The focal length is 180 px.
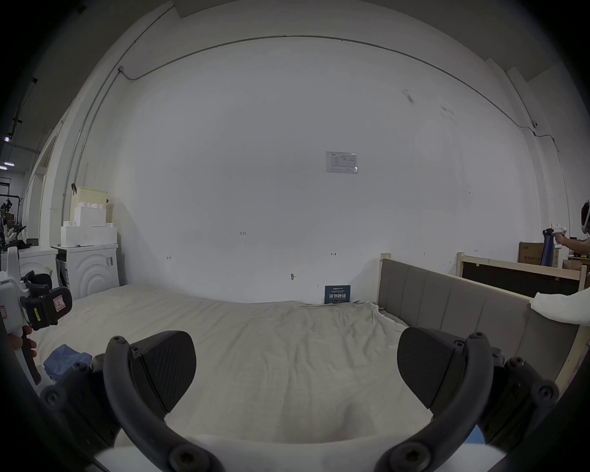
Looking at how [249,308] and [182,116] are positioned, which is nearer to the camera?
[249,308]

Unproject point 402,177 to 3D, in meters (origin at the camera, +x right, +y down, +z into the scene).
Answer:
(0.807, -0.448, 1.171)

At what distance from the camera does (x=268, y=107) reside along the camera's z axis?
119.7cm

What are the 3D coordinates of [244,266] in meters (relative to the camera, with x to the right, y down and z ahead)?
(-0.343, 0.206, 1.195)

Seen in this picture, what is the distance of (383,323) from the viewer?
2.412 feet

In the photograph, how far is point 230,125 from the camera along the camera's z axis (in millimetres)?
1201

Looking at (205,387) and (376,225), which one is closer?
(205,387)

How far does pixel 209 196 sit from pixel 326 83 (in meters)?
1.352

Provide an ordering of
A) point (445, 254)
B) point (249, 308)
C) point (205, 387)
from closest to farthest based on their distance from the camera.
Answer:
point (205, 387) < point (249, 308) < point (445, 254)

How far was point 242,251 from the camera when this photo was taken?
1.197 meters

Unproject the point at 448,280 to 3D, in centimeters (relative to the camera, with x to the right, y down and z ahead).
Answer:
(53.1, 15.3, 46.9)

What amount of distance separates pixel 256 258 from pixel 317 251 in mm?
408

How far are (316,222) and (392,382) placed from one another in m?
0.980

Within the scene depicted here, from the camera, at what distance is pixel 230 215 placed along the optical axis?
3.940ft

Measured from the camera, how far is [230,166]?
120.1 cm

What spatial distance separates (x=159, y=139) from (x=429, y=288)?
7.140ft

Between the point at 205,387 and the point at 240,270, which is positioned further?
the point at 240,270

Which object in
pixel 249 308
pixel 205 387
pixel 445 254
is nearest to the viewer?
pixel 205 387

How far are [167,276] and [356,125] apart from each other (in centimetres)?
189.5

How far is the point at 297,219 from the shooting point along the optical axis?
119.3 cm

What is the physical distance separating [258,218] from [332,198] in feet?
1.689

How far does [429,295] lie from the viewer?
55.4 centimetres

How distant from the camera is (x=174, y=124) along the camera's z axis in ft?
3.971
